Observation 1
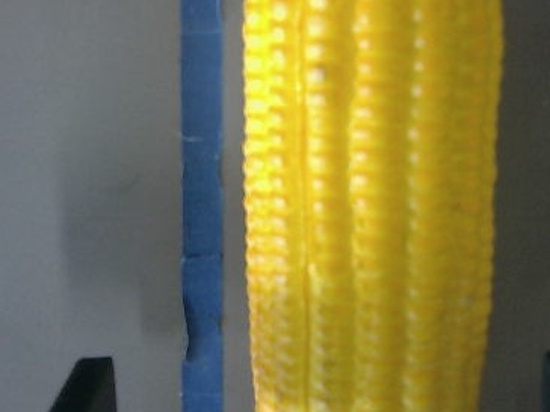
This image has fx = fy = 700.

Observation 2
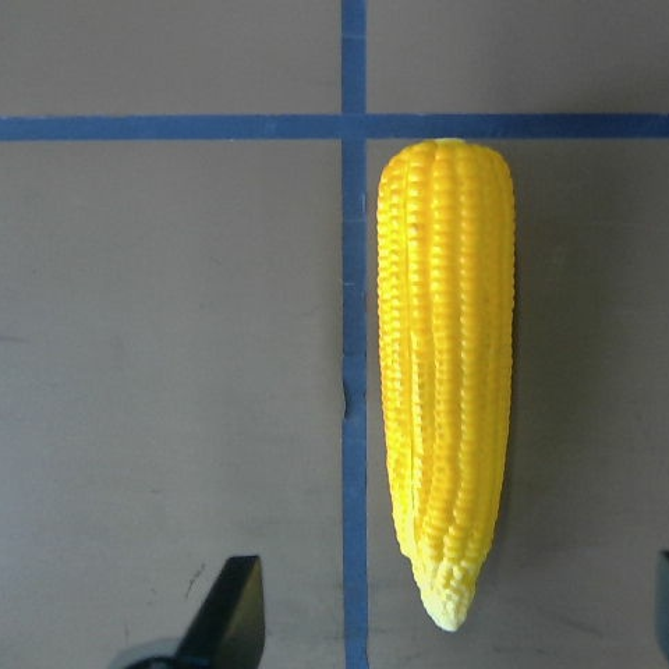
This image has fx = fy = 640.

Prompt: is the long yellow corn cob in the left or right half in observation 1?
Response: Right.

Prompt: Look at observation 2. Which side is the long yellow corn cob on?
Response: Right.

